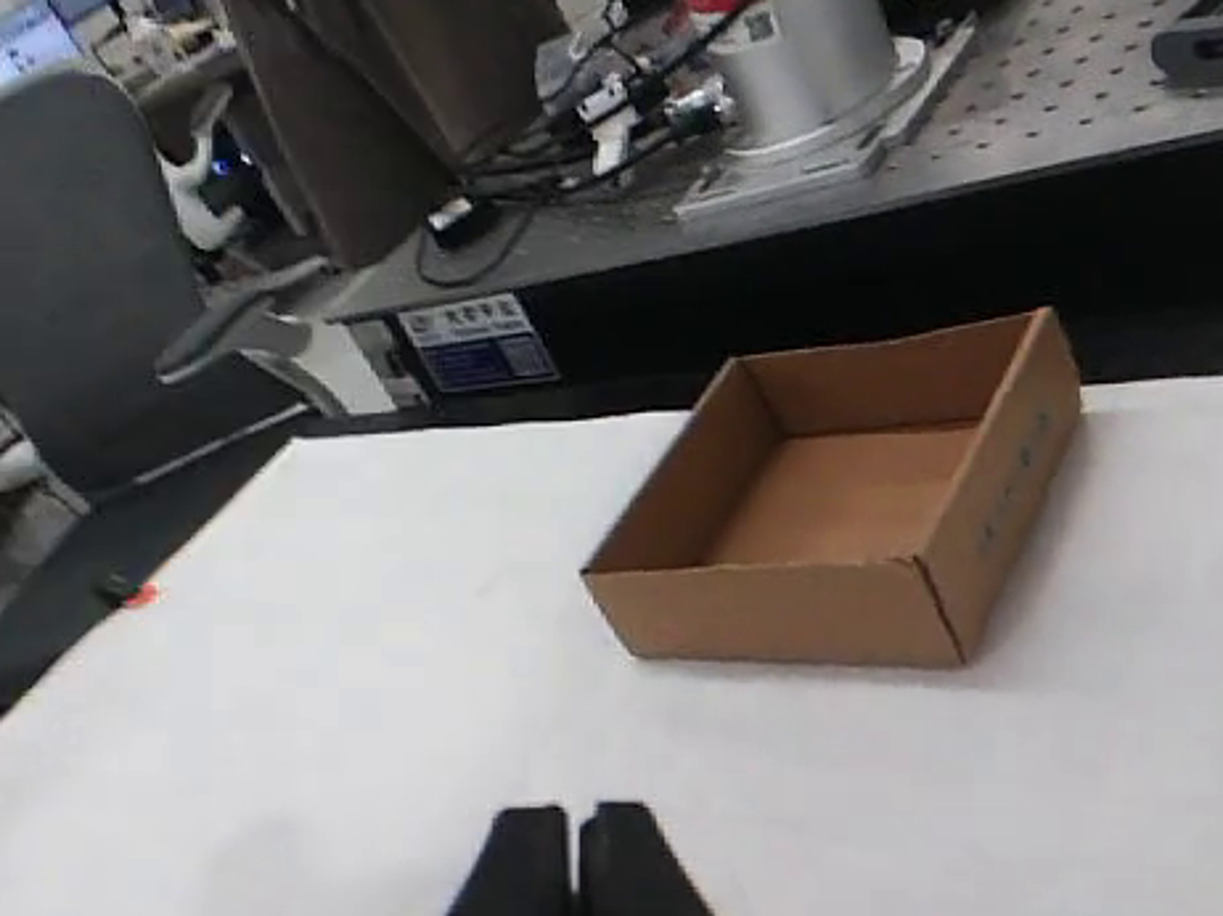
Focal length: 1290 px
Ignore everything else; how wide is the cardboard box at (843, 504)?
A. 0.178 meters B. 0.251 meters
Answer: A. 0.178 meters
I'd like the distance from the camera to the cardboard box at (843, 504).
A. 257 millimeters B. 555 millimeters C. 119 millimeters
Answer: B. 555 millimeters
